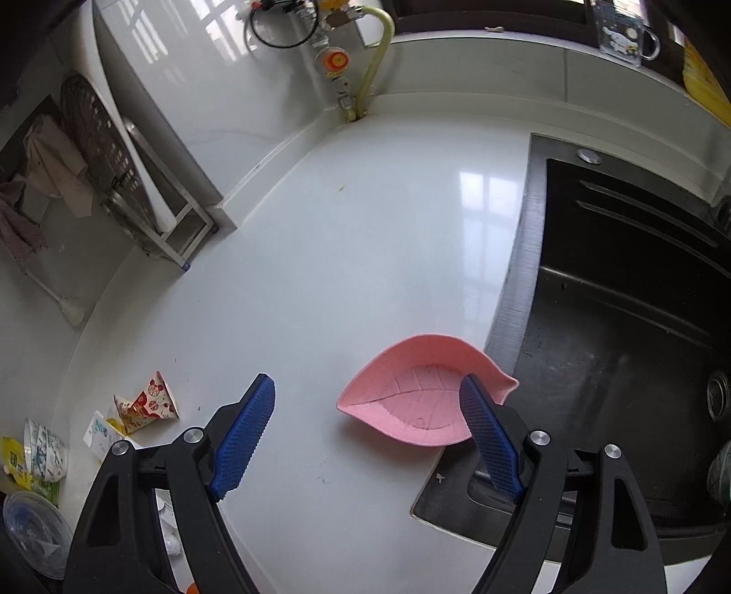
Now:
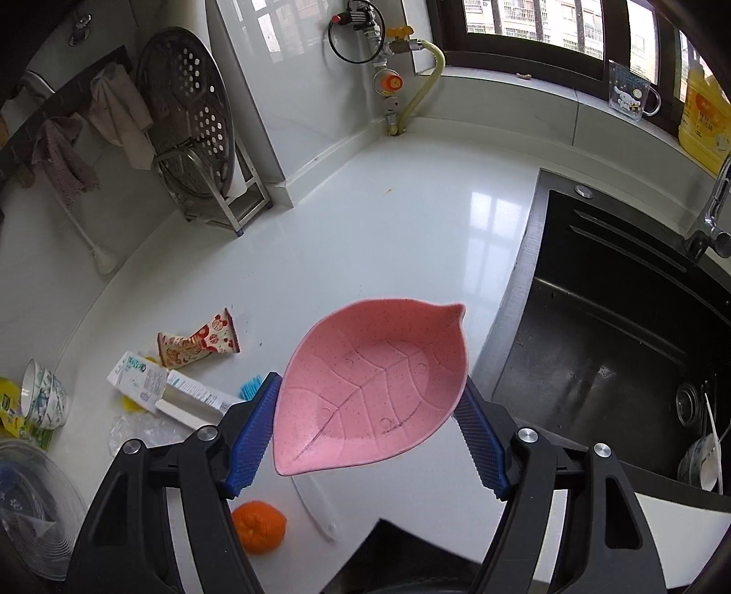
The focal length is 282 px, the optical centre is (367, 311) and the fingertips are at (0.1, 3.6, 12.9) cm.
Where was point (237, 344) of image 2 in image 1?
[175, 410]
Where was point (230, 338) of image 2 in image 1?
[169, 403]
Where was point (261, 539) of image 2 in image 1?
out of view
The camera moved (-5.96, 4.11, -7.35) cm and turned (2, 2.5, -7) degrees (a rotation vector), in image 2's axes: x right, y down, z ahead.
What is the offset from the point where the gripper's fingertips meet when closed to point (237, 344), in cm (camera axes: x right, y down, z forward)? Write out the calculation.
Same point in image 1: (175, 410)
Lens distortion: too large to triangulate
Depth by eye ≈ 26.3 cm
Right of the camera ≈ -13.2 cm
Down from the camera ≈ 3.3 cm
Offset = (right, down, depth) - fingertips = (-13.2, 3.3, 26.3) - (0.1, 3.6, 12.9) = (-13.3, -0.3, 13.4) cm
Between the fingers? no
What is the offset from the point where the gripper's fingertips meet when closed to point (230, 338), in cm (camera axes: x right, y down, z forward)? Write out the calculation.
Same point in image 1: (169, 403)
Lens distortion: too large to triangulate
Depth by eye ≈ 26.8 cm
Right of the camera ≈ -14.3 cm
Down from the camera ≈ 2.8 cm
Offset = (right, down, depth) - fingertips = (-14.3, 2.8, 26.8) - (0.1, 3.6, 12.9) = (-14.4, -0.8, 13.9) cm
Between the fingers? no
